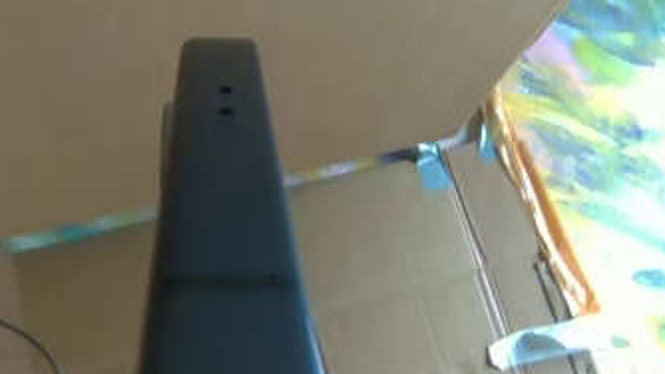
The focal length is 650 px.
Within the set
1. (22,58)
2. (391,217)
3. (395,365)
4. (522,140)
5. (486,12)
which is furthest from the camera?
(522,140)

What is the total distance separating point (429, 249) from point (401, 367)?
19.5 centimetres

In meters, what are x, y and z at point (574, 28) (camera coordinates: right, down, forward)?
(0.428, -0.286, 1.265)

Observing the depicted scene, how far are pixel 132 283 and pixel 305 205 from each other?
0.32 m

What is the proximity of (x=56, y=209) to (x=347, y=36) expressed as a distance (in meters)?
0.49

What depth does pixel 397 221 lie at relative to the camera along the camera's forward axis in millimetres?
1105

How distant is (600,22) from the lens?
1.28m

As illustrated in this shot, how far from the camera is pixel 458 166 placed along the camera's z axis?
3.764 ft

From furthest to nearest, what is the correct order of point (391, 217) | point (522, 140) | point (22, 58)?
1. point (522, 140)
2. point (391, 217)
3. point (22, 58)

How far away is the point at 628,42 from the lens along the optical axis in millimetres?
1276

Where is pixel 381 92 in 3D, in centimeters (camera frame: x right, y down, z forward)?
(5.7, -11.8, 83.6)

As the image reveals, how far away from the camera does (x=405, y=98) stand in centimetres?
87.9

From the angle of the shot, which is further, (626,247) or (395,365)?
(626,247)

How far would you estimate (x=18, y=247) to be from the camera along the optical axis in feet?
3.22

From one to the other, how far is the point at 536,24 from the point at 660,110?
1.839 ft

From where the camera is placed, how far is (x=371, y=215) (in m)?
1.10

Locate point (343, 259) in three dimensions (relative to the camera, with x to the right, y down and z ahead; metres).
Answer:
(0.014, 0.119, 1.076)

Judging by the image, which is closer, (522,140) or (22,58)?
(22,58)

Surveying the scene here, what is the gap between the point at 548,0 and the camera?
73.5cm

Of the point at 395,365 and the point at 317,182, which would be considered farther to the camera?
the point at 317,182

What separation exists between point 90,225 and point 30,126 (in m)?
0.41

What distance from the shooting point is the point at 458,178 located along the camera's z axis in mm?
1141

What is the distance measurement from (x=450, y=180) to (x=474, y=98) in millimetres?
200
